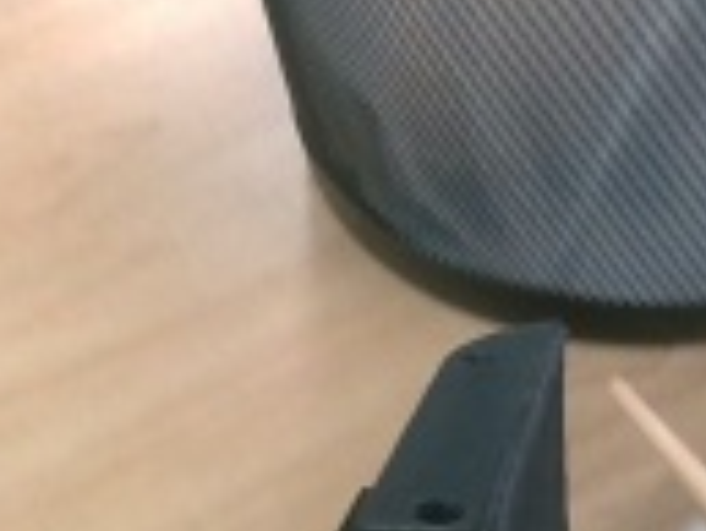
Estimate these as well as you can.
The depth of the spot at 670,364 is 27.5 cm.
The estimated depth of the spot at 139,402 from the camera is 28.7 cm.
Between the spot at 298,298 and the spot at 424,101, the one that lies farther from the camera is the spot at 298,298.
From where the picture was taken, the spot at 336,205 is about 31.9 cm away.
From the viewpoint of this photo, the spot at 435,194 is 28.1 cm away.
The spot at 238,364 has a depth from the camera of 29.2 cm.
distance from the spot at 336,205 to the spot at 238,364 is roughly 5.2 cm
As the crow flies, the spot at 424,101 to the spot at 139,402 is 9.4 cm.
